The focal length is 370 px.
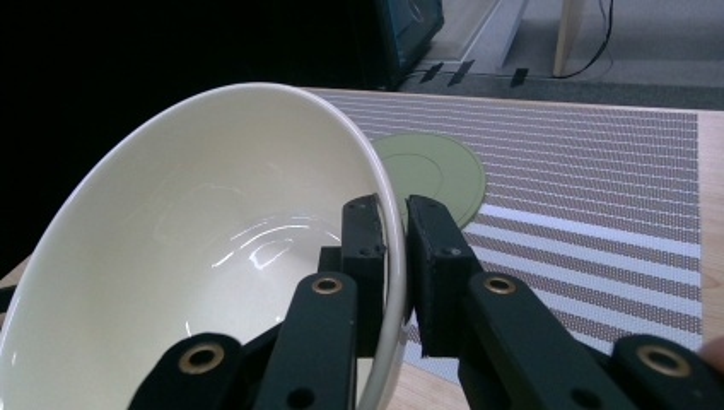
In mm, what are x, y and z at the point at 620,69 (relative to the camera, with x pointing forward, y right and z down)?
(1426, 1005, -525)

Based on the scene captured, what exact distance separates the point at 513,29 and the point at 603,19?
1.321ft

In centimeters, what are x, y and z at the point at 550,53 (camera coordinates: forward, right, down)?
(161.2, 82.8, -65.9)

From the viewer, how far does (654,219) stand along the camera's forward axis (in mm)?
272

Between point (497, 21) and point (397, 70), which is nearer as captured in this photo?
point (397, 70)

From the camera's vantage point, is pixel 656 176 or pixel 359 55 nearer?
pixel 656 176

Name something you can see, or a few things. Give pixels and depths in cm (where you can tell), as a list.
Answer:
- green plate (436, 171): 35.8 cm
- cream bowl (195, 257)

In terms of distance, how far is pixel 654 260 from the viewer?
252 millimetres

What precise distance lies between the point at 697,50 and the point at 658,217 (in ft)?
5.361

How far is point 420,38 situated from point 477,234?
174.2cm

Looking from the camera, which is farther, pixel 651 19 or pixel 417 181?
pixel 651 19

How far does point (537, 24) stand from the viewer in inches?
71.10

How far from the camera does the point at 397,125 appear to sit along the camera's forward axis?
1.415 feet

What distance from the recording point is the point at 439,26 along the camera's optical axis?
1.952 meters

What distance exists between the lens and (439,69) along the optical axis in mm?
1768

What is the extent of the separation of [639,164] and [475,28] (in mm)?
1910

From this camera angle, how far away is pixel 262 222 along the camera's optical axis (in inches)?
6.59

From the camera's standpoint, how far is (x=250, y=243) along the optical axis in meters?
0.167
